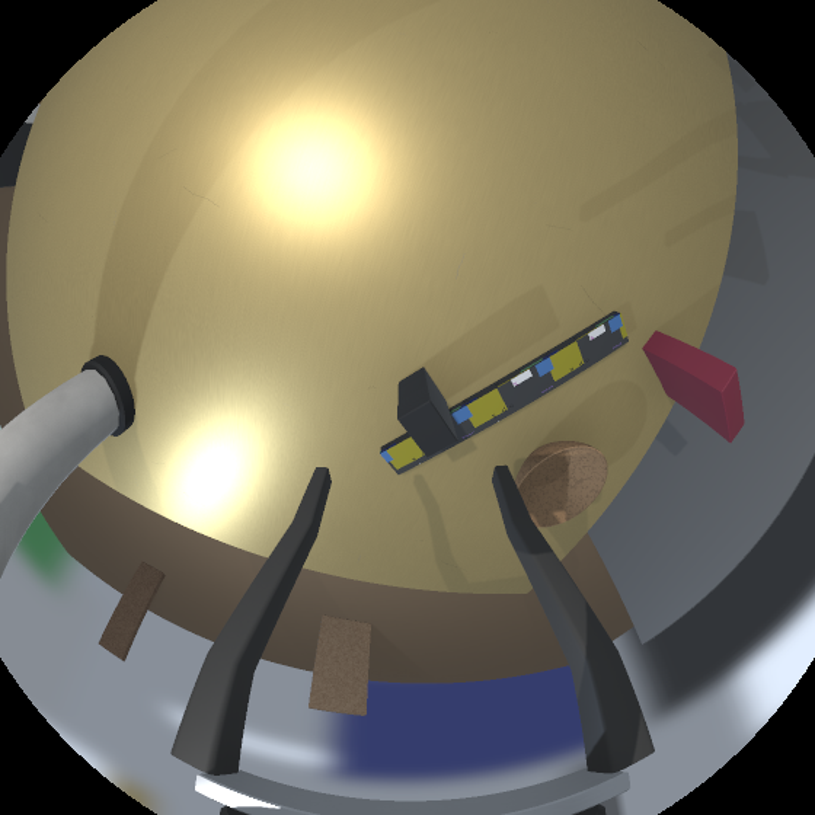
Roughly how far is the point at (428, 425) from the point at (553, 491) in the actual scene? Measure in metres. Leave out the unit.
0.172
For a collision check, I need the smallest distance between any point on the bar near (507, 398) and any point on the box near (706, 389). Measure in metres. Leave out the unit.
0.028
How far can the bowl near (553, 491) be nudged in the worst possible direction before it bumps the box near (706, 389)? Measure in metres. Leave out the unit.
0.093
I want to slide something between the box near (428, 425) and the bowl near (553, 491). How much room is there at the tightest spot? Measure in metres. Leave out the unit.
0.073
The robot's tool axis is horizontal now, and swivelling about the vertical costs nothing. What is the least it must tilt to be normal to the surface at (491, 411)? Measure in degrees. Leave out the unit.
90
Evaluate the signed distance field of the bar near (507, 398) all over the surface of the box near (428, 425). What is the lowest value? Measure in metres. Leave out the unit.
0.007
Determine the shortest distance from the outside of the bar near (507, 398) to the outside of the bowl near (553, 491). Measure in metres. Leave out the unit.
0.038
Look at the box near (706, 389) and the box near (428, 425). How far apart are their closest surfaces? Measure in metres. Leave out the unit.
0.184
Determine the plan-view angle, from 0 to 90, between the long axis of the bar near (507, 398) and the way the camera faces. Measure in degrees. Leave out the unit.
59
